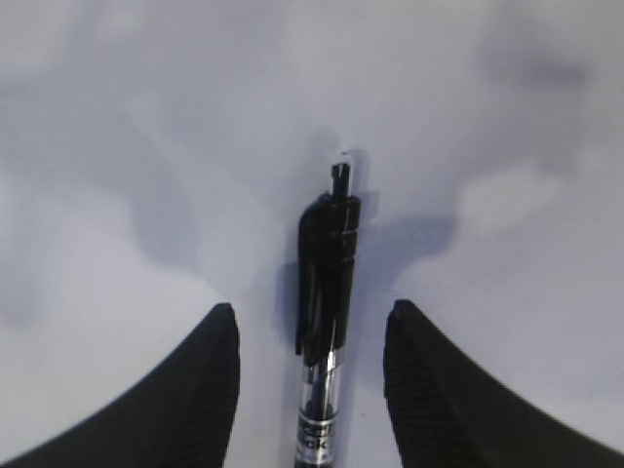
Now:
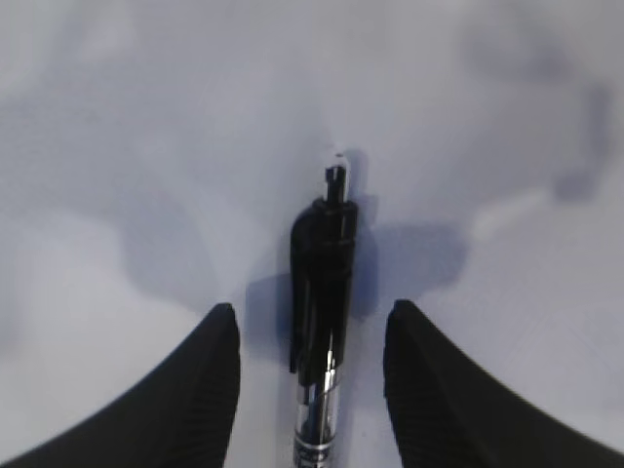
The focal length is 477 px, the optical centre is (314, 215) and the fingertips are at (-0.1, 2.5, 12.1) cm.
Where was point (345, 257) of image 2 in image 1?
[348, 247]
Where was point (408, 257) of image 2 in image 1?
[406, 247]
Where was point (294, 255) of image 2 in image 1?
[302, 246]
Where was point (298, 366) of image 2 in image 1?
[304, 348]
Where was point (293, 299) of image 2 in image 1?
[299, 286]
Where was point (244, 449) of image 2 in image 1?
[252, 427]
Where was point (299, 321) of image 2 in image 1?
[305, 307]
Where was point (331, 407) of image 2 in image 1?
[334, 386]
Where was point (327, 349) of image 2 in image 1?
[330, 334]
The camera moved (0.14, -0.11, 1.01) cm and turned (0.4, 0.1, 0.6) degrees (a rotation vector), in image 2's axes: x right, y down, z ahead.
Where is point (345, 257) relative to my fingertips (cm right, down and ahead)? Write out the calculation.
Match in image 1: (348, 247)
Lens distortion: small
Without the rotation = (348, 247) rotated by (-0.4, -0.1, -0.6) degrees = (348, 250)
Parallax in y = 250 - 257 = -7 px, too small to triangulate
Estimated depth ≈ 11.7 cm
Right of the camera = (x - centre x) · depth / focal length = (345 - 314) · 11.7 / 477 = 0.8 cm
Down from the camera = (y - centre y) · depth / focal length = (257 - 215) · 11.7 / 477 = 1.0 cm
Offset = (right, down, depth) - fingertips = (0.8, 1.0, 11.7) - (-0.1, 2.5, 12.1) = (0.9, -1.5, -0.4) cm
Between the fingers? maybe
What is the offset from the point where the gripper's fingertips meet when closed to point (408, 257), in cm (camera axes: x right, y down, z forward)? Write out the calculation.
Match in image 1: (406, 247)
Lens distortion: small
Without the rotation = (406, 247) rotated by (-0.4, -0.1, -0.6) degrees = (406, 249)
Parallax in y = 249 - 257 = -8 px, too small to triangulate
Estimated depth ≈ 12.6 cm
Right of the camera = (x - centre x) · depth / focal length = (408 - 314) · 12.6 / 477 = 2.5 cm
Down from the camera = (y - centre y) · depth / focal length = (257 - 215) · 12.6 / 477 = 1.1 cm
Offset = (right, down, depth) - fingertips = (2.5, 1.1, 12.6) - (-0.1, 2.5, 12.1) = (2.6, -1.4, 0.5) cm
Between the fingers? maybe
